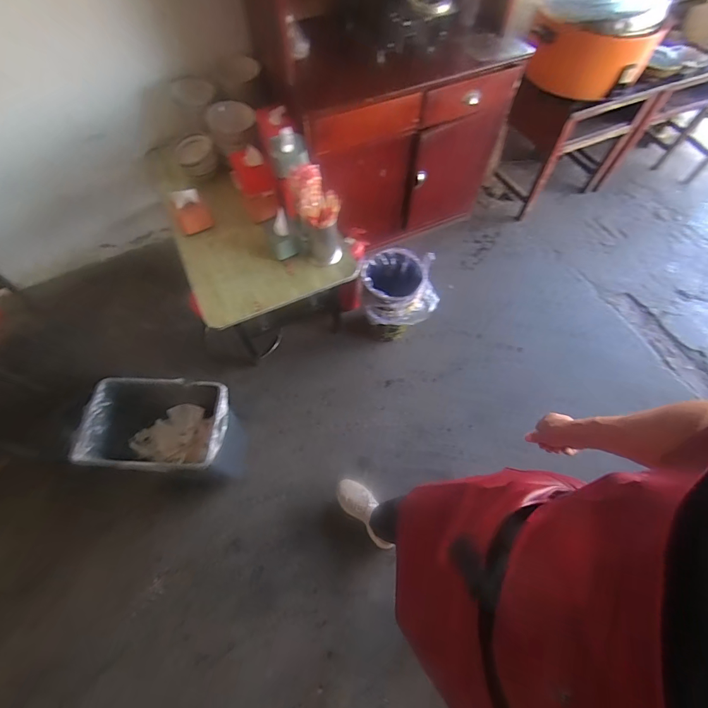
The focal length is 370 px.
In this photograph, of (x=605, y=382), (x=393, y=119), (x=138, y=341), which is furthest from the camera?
(x=138, y=341)

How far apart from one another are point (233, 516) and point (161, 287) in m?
1.097

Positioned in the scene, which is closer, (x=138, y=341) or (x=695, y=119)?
(x=138, y=341)

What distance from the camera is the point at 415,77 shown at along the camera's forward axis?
4.474 feet

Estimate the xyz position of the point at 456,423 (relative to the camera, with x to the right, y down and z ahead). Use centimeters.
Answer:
(39.2, 26.4, 141.4)

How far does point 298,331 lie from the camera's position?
1.548 m

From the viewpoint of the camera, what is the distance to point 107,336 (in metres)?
1.578

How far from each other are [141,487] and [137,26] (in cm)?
153.9

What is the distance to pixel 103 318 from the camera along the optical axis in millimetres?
1593

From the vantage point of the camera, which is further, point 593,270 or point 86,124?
point 593,270

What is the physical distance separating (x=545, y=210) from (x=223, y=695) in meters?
2.275

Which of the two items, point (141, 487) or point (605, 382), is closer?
point (141, 487)

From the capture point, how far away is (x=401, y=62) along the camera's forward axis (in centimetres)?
128.7

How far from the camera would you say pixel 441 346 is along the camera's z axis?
1.573 metres

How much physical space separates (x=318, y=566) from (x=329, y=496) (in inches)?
8.51

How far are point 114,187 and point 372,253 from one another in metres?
1.145

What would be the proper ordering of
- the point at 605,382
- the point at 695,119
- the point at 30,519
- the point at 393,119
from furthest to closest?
the point at 695,119
the point at 605,382
the point at 393,119
the point at 30,519

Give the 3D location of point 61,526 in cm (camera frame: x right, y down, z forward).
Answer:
(-80.4, 47.4, 101.8)

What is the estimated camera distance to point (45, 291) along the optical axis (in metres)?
1.515

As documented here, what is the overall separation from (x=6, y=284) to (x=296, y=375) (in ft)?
4.000

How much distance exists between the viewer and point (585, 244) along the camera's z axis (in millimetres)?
1772

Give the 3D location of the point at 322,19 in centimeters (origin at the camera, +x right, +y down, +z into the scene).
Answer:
(-11.1, -118.4, 131.0)

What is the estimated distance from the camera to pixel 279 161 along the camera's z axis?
3.887 ft
